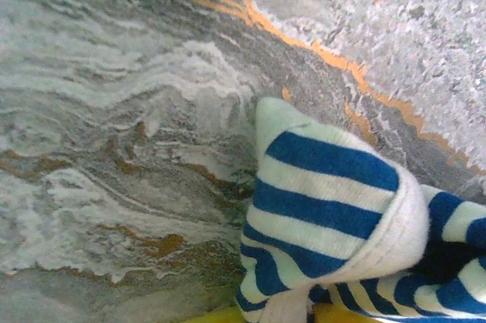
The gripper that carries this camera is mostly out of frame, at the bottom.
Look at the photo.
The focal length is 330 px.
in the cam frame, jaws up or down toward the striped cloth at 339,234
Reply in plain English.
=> It's up.
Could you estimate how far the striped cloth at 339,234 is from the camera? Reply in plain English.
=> Looks like 5.2 centimetres.
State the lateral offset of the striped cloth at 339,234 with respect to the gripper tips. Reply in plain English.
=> Looks like 0.9 centimetres to the right.
